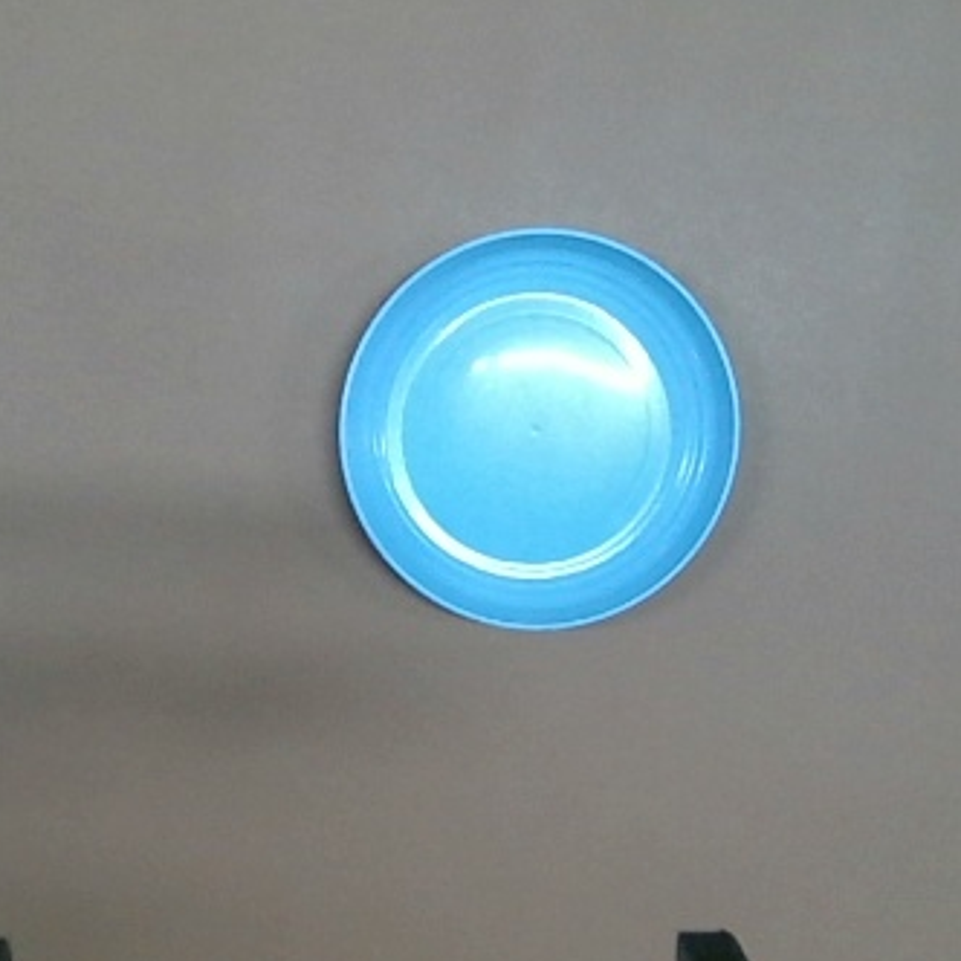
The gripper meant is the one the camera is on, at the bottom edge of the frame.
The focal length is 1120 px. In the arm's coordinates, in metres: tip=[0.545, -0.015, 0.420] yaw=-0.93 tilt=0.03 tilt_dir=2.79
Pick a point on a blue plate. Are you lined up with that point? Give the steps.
Blue plate: at (542, 395)
Where the gripper would land: (415, 553)
Gap right in the picture: about 0.066 m
Gap up in the picture: about 0.080 m
Picture right, in the arm's axes = (cos(yaw), sin(yaw)) = (cos(-0.93), sin(-0.93)) = (0.598, -0.802)
Picture up, in the arm's axes = (-sin(yaw), cos(yaw)) = (0.802, 0.598)
Move = gap right * picture right + gap up * picture up = 0.066 * (0.598, -0.802) + 0.080 * (0.802, 0.598) = (0.104, -0.005) m
New position = tip + move = (0.545, -0.015) + (0.104, -0.005) = (0.649, -0.020) m
Distance to move = sqrt(0.104^2 + (-0.005)^2) = 0.104 m
Lined up (within 0.02 m)? 0.104 >= 0.02, so no
